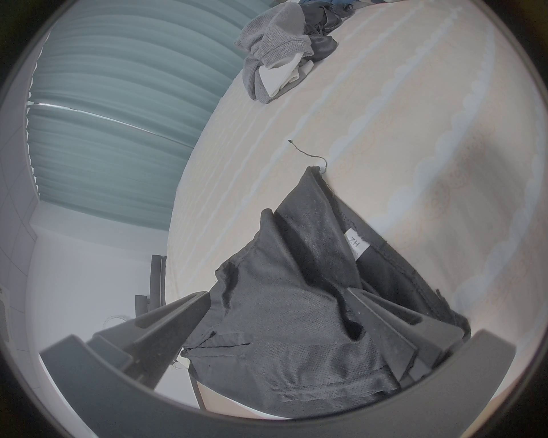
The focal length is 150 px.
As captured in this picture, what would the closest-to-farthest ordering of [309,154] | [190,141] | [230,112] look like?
1. [309,154]
2. [230,112]
3. [190,141]

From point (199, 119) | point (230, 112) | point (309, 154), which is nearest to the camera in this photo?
point (309, 154)

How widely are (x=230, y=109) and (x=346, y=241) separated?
25.36 inches

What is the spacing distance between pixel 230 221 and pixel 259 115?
0.750 ft

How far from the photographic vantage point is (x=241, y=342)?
0.17m

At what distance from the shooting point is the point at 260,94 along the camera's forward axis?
0.25 metres

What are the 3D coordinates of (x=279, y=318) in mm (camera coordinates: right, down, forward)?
(6, 91, 121)

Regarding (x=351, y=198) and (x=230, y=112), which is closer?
(x=351, y=198)

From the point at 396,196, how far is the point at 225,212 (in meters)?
0.27

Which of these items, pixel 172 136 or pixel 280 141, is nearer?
pixel 280 141

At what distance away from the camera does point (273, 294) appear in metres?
0.14

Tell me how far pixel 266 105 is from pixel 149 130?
153.5 centimetres

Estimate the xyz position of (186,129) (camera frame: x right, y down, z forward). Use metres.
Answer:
(-0.853, -0.878, 1.193)

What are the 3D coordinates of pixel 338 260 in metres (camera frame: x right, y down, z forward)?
(0.050, 0.031, 0.106)

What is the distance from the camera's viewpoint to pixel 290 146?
0.18 meters

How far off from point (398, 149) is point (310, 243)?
0.356 feet

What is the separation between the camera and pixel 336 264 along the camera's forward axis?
10.6 cm

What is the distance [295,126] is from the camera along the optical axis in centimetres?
18.3

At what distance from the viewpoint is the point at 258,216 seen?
203 mm

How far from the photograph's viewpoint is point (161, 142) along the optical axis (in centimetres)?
118.3

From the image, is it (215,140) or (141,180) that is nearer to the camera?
(215,140)

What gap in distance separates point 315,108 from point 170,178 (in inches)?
76.73

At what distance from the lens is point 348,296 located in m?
0.08
